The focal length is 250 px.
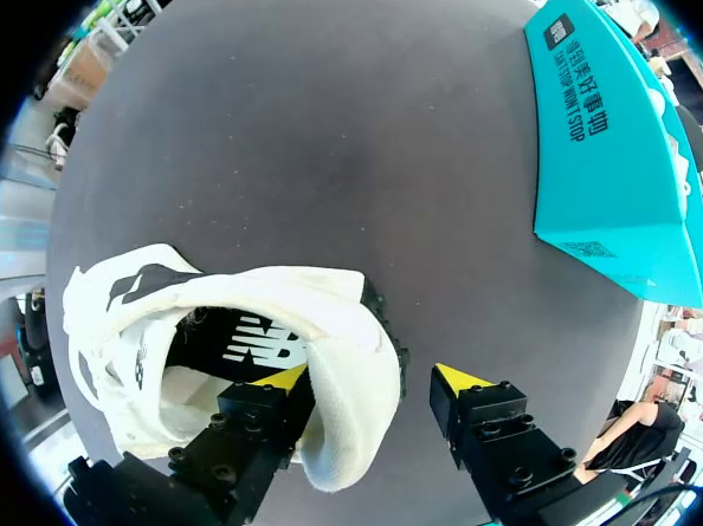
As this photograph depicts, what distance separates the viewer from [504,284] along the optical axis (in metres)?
0.171

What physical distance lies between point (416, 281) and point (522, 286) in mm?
97

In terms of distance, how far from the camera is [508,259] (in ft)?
0.563

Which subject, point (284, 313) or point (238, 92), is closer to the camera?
point (284, 313)

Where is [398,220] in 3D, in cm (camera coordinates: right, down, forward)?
(3.2, -3.0, 16.9)

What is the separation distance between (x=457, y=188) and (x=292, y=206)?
4.76 inches

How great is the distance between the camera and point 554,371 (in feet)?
0.570

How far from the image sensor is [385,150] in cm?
16.9

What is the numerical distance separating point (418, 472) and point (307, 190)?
26.6cm

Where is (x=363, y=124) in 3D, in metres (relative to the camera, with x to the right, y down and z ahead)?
(0.007, -0.105, 0.168)

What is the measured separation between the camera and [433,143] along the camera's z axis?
17.0 cm

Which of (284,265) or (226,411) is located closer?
(226,411)

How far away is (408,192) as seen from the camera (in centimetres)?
16.9

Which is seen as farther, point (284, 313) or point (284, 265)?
point (284, 265)

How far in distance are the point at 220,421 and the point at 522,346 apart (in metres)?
0.224

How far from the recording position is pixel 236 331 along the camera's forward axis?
12.7 centimetres

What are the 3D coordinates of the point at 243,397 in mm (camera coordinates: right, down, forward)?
(-37, 44, 68)

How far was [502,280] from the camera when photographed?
171 mm

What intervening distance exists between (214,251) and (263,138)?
3.60 inches

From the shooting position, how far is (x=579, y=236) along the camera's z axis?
124mm

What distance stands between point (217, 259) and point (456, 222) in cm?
17.8
